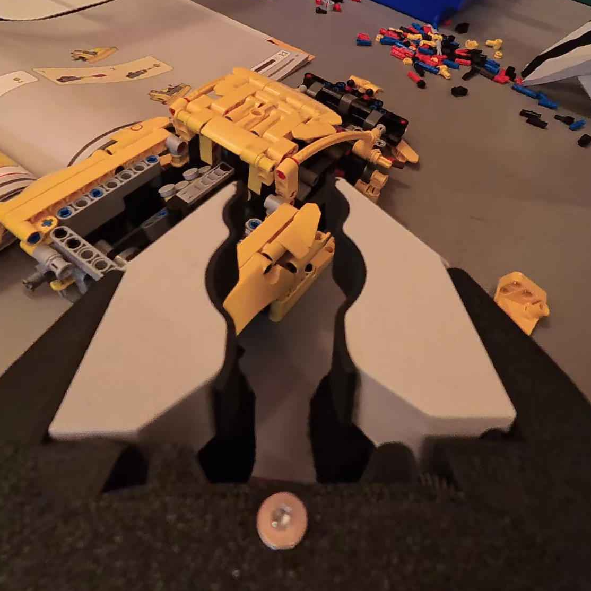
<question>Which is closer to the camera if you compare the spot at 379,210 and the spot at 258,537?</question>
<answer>the spot at 258,537</answer>
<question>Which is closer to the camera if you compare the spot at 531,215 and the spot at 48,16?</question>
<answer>the spot at 531,215</answer>
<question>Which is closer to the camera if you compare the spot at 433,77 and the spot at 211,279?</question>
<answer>the spot at 211,279</answer>
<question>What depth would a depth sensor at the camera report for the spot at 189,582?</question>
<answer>around 2.0 inches</answer>
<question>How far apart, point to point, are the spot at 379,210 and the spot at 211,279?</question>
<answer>around 1.9 inches</answer>
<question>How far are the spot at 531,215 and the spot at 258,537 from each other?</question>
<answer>around 11.6 inches</answer>
